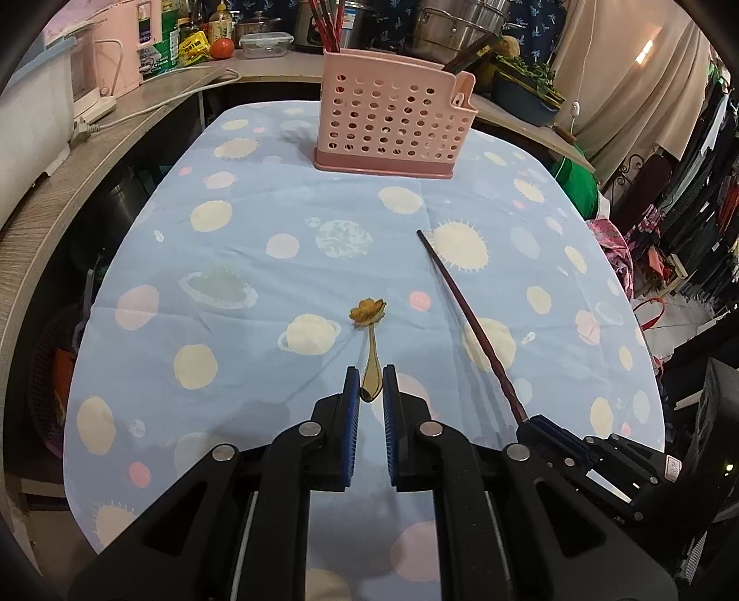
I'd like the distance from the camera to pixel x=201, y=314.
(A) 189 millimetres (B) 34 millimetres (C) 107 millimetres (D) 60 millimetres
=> A
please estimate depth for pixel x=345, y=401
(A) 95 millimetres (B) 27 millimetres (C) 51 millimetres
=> A
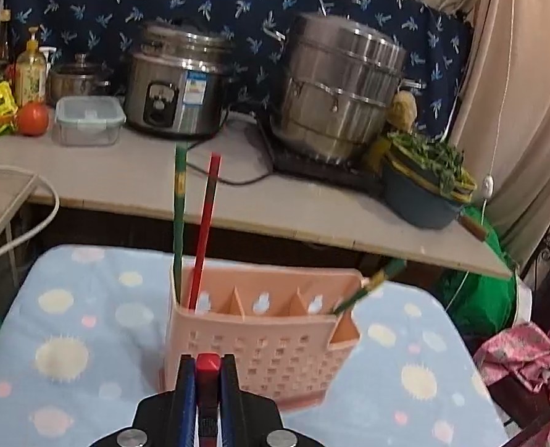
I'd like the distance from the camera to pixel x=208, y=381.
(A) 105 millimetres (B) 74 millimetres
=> A
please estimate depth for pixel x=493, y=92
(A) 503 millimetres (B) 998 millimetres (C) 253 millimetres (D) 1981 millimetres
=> B
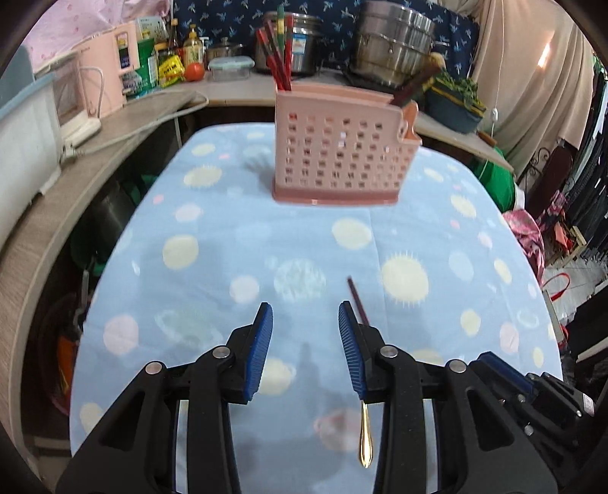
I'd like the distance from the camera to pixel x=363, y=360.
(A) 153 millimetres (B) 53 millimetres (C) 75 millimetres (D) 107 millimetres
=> C
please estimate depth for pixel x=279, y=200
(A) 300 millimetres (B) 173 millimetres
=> A
